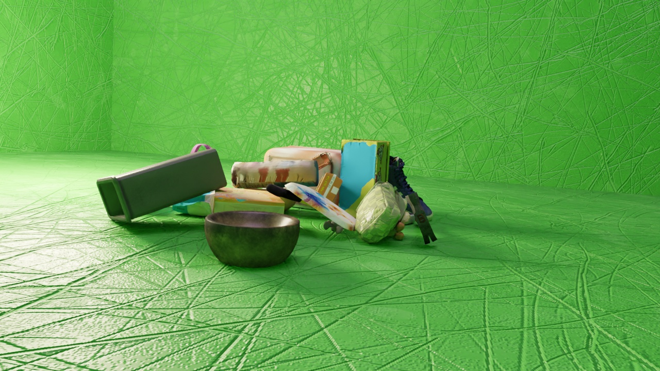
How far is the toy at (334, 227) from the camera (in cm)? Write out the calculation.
Opposite edges: (323, 223), (343, 230)
Real size ~ 4.7 cm
Size in pixels = sqrt((343 - 323)**2 + (230 - 223)**2) = 21 px
Focal length ~ 470 px
Depth = focal length * real size / size in pixels = 470 * 4.7 / 21 = 105.2 cm
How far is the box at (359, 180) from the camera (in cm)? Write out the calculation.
Opposite edges: (358, 139), (354, 216)
Real size ~ 21.6 cm
Size in pixels = sqrt((358 - 354)**2 + (216 - 139)**2) = 77 px
Depth = focal length * real size / size in pixels = 470 * 21.6 / 77 = 131.8 cm
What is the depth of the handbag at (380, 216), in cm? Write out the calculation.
Opposite edges: (396, 191), (361, 239)
Real size ~ 13.2 cm
Size in pixels = sqrt((396 - 361)**2 + (239 - 191)**2) = 59 px
Depth = focal length * real size / size in pixels = 470 * 13.2 / 59 = 105.2 cm
